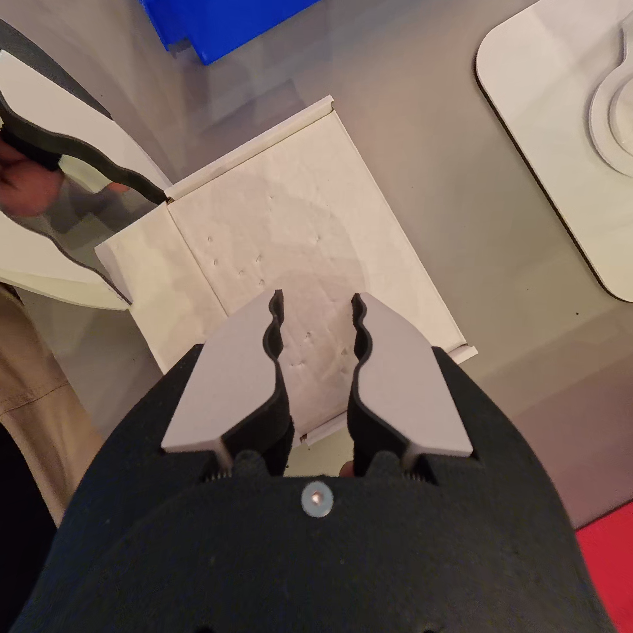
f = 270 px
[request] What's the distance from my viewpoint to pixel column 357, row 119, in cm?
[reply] about 19.6 cm
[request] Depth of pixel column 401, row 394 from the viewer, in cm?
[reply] about 7.5 cm
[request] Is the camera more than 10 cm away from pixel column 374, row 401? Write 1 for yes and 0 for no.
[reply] 0
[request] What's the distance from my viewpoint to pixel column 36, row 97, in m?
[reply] about 0.123 m
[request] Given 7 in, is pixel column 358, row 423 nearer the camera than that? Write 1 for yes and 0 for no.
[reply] 1
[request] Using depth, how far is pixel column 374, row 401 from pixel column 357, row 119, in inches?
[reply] about 8.2 in
